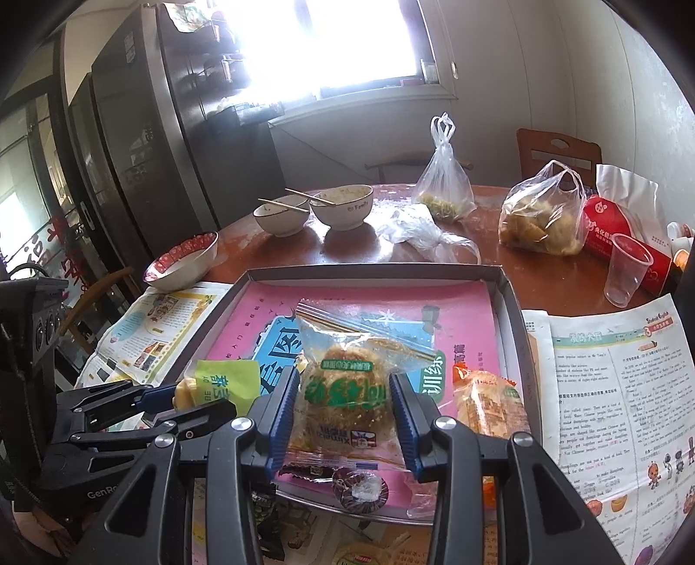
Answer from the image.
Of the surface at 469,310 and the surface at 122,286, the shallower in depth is the surface at 469,310.
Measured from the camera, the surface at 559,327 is 20cm away.
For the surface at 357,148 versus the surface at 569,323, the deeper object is the surface at 357,148.
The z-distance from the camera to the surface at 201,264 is 40cm.
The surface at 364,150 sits 111cm from the camera.
